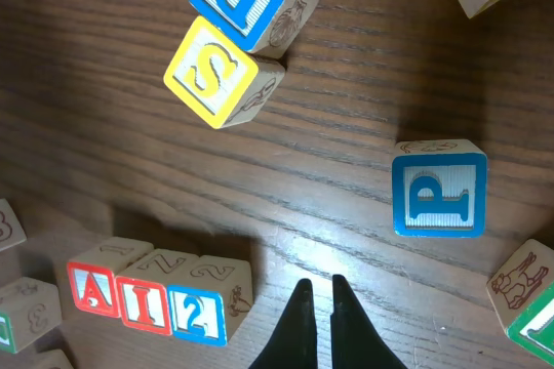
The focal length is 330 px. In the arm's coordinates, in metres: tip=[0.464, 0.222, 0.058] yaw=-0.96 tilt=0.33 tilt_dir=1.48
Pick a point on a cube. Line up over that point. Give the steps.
Cube: pixel (24, 313)
Spot straight below the gripper: (347, 229)
Error right in the image ~ -0.195 m
Error up in the image ~ -0.067 m
Image right, in the arm's axes = (cos(yaw), sin(yaw)) = (cos(-0.96), sin(-0.96)) = (0.574, -0.819)
Image up, in the arm's axes = (-sin(yaw), cos(yaw)) = (0.819, 0.574)
Move = error right * image right + error up * image up = -0.195 * (0.574, -0.819) + (-0.067) * (0.819, 0.574) = (-0.167, 0.121) m
New position = tip + move = (0.464, 0.222) + (-0.167, 0.121) = (0.297, 0.343) m
Distance to move = sqrt((-0.167)**2 + 0.121**2) = 0.206 m
Lined up before the move (within 0.02 m)? 0.206 >= 0.02, so no
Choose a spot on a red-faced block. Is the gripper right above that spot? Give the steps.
Red-faced block: pixel (143, 281)
Spot straight below the gripper: (347, 229)
Error right in the image ~ -0.093 m
Error up in the image ~ -0.025 m
Image right, in the arm's axes = (cos(yaw), sin(yaw)) = (cos(-0.96), sin(-0.96)) = (0.574, -0.819)
Image up, in the arm's axes = (-sin(yaw), cos(yaw)) = (0.819, 0.574)
Move = error right * image right + error up * image up = -0.093 * (0.574, -0.819) + (-0.025) * (0.819, 0.574) = (-0.074, 0.062) m
New position = tip + move = (0.464, 0.222) + (-0.074, 0.062) = (0.390, 0.284) m
Distance to move = sqrt((-0.074)**2 + 0.062**2) = 0.097 m
Lined up (within 0.02 m)? 0.097 >= 0.02, so no
